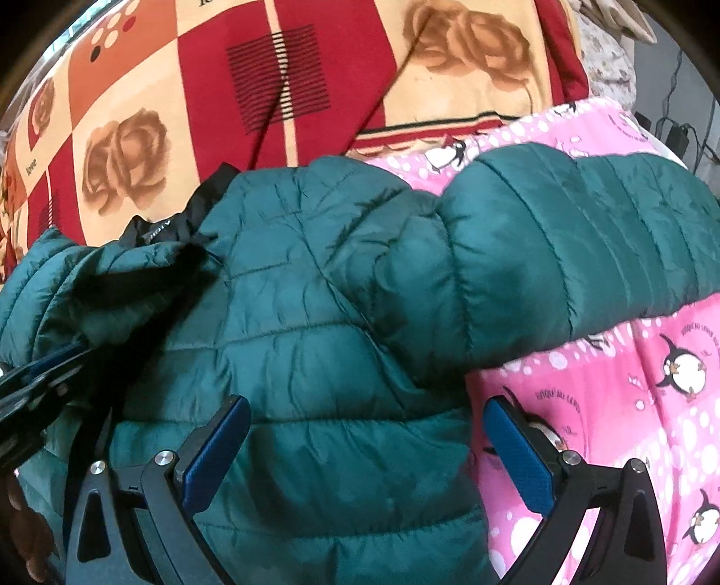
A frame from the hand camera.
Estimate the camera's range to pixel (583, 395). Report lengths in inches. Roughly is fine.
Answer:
About 5 in.
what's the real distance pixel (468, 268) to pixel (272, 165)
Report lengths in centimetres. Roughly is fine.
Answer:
Straight line: 27 cm.
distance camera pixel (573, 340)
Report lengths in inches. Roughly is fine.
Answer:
Close to 4 in.
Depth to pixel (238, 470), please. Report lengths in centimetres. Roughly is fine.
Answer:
Roughly 10 cm from the viewpoint.
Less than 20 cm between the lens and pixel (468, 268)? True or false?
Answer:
true
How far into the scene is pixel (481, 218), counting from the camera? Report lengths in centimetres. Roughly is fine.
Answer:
Close to 11 cm.
